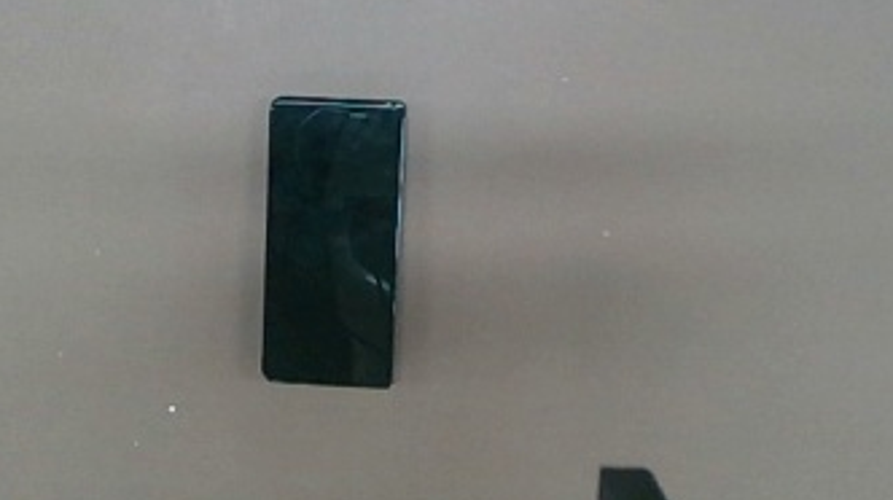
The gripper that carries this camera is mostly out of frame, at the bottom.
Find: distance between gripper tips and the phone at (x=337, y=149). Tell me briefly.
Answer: My estimate: 39.1 centimeters.
